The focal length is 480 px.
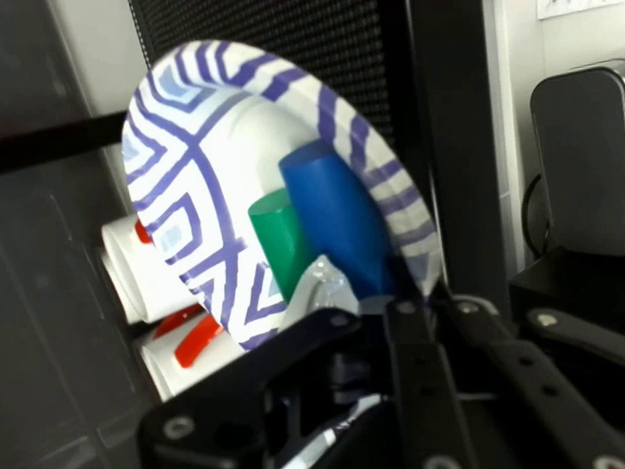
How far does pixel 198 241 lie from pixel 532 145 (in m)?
0.754

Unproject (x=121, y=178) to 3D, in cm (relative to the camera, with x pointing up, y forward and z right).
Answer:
(5.2, 44.7, -17.8)

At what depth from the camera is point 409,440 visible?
73 mm

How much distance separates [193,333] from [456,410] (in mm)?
291

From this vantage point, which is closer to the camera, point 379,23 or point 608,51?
point 379,23

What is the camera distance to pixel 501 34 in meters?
0.757

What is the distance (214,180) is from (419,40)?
0.336 ft

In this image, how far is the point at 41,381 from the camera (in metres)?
0.440

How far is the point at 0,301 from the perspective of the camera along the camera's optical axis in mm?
411

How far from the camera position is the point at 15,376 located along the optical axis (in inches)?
16.82

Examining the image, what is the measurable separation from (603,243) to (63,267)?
626 millimetres

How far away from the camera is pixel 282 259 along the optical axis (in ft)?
0.560

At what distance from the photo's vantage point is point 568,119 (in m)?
0.588

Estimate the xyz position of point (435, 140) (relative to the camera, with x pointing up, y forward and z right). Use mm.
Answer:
(41, 210, 54)

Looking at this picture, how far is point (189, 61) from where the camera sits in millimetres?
146

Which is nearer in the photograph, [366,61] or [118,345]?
[366,61]

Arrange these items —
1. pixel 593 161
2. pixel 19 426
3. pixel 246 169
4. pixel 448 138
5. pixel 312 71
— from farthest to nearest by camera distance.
pixel 593 161
pixel 19 426
pixel 312 71
pixel 448 138
pixel 246 169

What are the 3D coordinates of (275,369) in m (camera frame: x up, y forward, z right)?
(-0.028, 0.100, -0.008)

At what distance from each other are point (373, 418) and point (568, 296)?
572mm

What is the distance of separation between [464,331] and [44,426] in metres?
0.464

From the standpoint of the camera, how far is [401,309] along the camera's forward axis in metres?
0.125

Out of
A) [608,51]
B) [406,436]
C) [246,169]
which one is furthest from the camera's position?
[608,51]

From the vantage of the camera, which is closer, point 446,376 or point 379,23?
point 446,376
